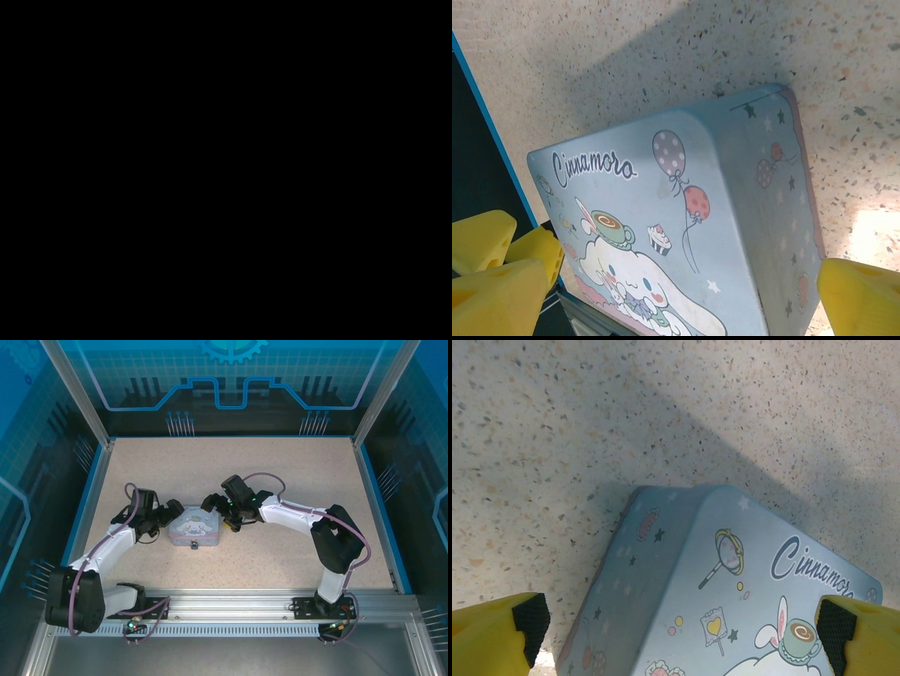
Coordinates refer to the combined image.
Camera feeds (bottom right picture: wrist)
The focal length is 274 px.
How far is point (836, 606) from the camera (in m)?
0.08
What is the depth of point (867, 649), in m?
0.07
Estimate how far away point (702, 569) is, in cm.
10.4
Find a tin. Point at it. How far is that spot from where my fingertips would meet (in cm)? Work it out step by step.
Where the fingertips would meet: at (679, 607), depth ≈ 9.3 cm
Tin: at (732, 592), depth ≈ 11.3 cm
Ahead = object depth - fingertip depth = 11.3 - 9.3 = 2.0 cm
Right of the fingertips ≈ 2.2 cm
Down from the fingertips ≈ 0.1 cm
Distance = sqrt(ahead^2 + right^2 + down^2) = sqrt(2.0^2 + 2.2^2 + 0.1^2) = 3.0 cm
